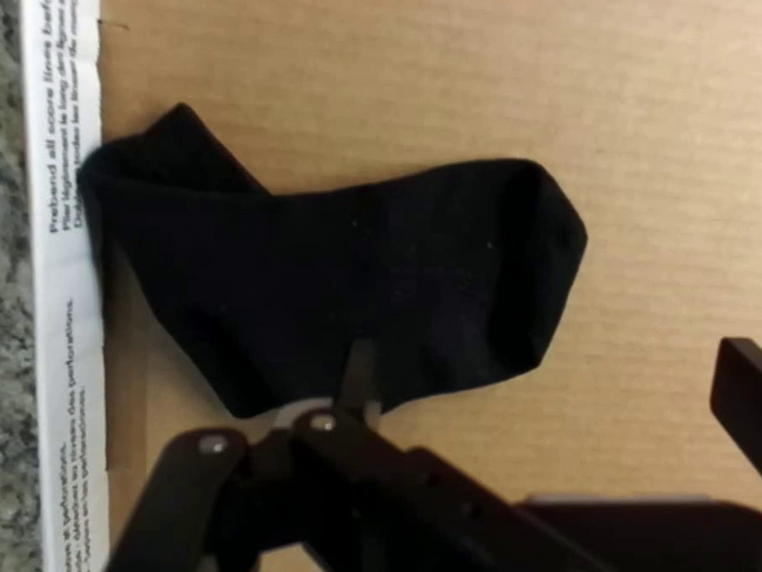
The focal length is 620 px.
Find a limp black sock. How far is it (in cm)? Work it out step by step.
Pixel: (421, 261)
Edge pixels: (121, 246), (560, 317)
Size in the image = √((560 - 121)² + (317 - 246)²) = 445 px
True size ≈ 14.8 cm
Depth = focal length · true size / size in the image = 620 · 14.8 / 445 = 20.6 cm
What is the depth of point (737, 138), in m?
0.224
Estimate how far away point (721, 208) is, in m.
0.230
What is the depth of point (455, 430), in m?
0.240
